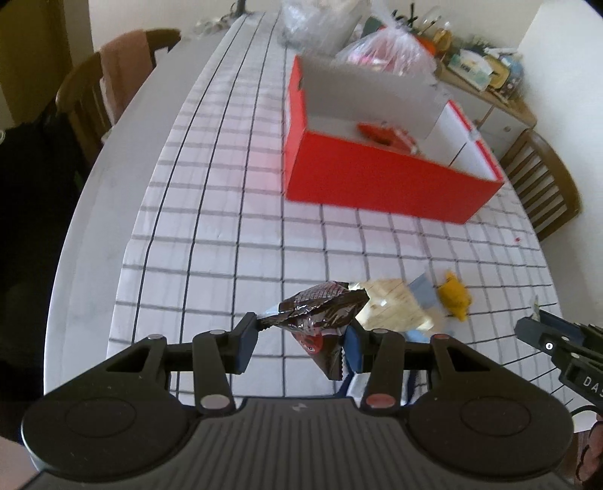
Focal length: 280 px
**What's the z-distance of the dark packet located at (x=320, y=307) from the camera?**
Estimated at 5.4 in.

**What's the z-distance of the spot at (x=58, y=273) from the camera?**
Estimated at 8.8 in.

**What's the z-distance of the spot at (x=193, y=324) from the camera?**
Estimated at 9.4 in.

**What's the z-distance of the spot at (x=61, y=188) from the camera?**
Estimated at 18.0 in.

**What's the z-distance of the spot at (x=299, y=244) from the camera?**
Estimated at 11.9 in.

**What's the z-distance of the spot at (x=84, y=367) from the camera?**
Estimated at 7.5 in.

